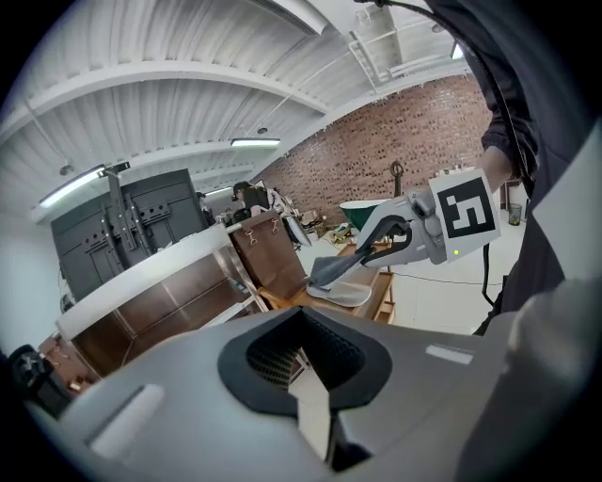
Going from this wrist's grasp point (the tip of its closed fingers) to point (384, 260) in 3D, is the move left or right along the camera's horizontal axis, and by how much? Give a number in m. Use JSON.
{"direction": "right", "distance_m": 0.114}

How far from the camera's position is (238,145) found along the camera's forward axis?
2305mm

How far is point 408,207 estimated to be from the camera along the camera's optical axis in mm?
162

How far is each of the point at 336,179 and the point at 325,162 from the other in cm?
48.6

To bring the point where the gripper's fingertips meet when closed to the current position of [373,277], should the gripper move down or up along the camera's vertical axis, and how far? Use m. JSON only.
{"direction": "down", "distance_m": 0.112}

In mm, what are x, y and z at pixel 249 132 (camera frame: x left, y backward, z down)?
(1175, -2695, -2450)

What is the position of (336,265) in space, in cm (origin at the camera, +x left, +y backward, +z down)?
(-6.6, -26.0, 5.0)

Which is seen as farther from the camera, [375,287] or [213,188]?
[213,188]

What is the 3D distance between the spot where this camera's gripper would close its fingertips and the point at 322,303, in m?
0.493

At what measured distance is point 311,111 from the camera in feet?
8.578

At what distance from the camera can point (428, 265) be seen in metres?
1.267

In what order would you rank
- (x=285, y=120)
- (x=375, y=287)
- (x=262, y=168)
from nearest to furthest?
1. (x=375, y=287)
2. (x=285, y=120)
3. (x=262, y=168)

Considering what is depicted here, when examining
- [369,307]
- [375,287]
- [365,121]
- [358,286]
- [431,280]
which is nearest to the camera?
[358,286]

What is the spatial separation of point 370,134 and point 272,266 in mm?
3181

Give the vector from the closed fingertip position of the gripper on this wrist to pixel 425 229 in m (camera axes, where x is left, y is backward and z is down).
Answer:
(-0.144, -0.031, -0.066)

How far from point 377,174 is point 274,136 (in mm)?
2844

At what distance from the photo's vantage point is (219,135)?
2.298 metres

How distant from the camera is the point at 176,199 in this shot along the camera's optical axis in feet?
2.817

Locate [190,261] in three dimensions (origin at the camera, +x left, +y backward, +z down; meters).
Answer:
(0.353, -0.384, 0.070)

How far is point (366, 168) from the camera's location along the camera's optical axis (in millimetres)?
2664

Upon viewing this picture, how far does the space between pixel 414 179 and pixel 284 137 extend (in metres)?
3.397

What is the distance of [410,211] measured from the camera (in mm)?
161

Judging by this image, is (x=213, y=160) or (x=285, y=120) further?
(x=213, y=160)

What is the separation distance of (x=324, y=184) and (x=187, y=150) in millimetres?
3136

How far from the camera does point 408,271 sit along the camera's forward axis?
1330 millimetres

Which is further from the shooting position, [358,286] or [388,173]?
[388,173]

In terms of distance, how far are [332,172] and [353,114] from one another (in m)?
1.379
